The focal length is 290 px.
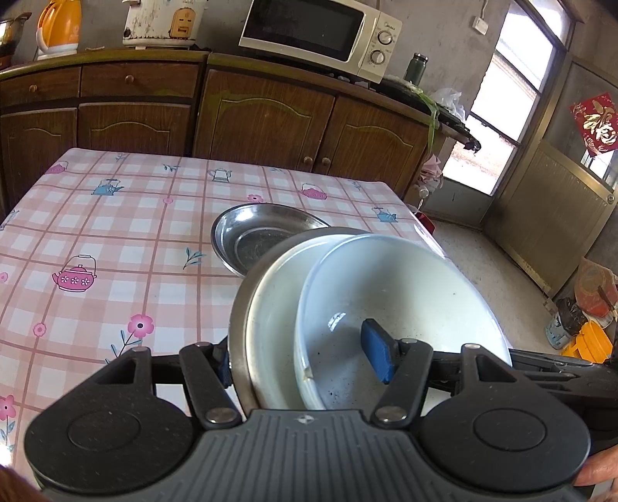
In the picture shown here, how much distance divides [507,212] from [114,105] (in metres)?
2.565

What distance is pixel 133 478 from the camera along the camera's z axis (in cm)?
3.6

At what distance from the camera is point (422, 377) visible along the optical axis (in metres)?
0.074

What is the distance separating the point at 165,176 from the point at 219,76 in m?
0.341

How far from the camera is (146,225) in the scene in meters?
0.394

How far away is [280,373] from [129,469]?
6.0cm

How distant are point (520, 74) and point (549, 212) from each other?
106.0 centimetres

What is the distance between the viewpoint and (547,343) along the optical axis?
127.4 cm

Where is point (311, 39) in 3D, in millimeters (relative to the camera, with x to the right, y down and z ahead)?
(11, -650, 655)

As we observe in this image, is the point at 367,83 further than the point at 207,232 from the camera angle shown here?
Yes

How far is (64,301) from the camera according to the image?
25.2 centimetres

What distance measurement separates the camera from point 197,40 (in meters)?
0.849

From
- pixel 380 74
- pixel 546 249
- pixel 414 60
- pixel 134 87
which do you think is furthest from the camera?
pixel 546 249

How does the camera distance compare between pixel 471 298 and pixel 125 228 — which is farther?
pixel 125 228

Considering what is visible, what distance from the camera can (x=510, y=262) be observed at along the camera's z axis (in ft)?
6.298

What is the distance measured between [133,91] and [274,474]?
2.874 feet

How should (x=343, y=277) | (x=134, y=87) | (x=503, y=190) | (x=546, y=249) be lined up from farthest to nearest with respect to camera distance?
(x=503, y=190) > (x=546, y=249) > (x=134, y=87) > (x=343, y=277)

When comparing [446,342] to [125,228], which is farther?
[125,228]

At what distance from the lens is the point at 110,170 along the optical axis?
1.551 feet

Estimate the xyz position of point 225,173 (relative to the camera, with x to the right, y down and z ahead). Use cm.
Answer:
(-17.7, -19.6, 58.7)

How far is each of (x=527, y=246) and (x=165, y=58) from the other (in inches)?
98.54

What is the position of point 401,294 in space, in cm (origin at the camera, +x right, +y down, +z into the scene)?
(5.4, 1.7, 16.0)

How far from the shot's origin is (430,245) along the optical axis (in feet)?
1.968
